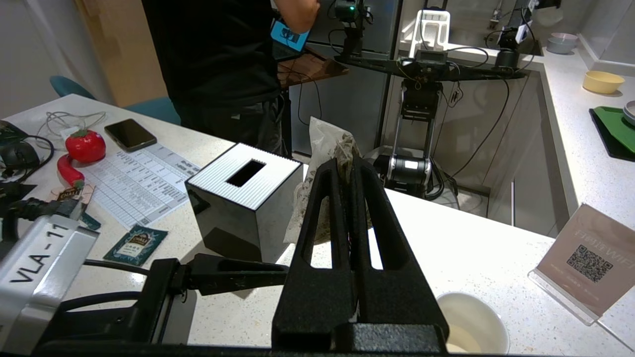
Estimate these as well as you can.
Let me know the depth of the spot at (58,196). Answer in cm. A rough figure will do. Format: JSON
=> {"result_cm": 67}
In this picture, how far from the camera is the spot at (507,316)? Answer in cm. A rough figure will do. Format: JSON
=> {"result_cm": 47}
Tell me the depth offset from the spot at (588,87) to the spot at (510,86). Answer in cm. A rough figure will do. Format: JSON
=> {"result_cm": 27}
How much farther than the spot at (109,113) is the spot at (488,73) from the camera? Answer in cm. A rough figure will do. Format: JSON
=> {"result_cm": 28}
Measure the spot at (58,196) to the spot at (109,113), straight line. Answer in cm. A rough figure will do. Format: JSON
=> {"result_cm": 41}
Need depth of the spot at (375,24) from the camera. Answer in cm. A rough figure will do. Format: JSON
=> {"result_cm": 149}
How far is the spot at (588,87) from the spot at (375,24)? Answer in cm. A rough figure will do. Format: JSON
=> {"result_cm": 90}
Determine the distance from the spot at (507,316) to the spot at (510,86). Answer in cm. A rough figure will do. Format: JSON
=> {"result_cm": 126}
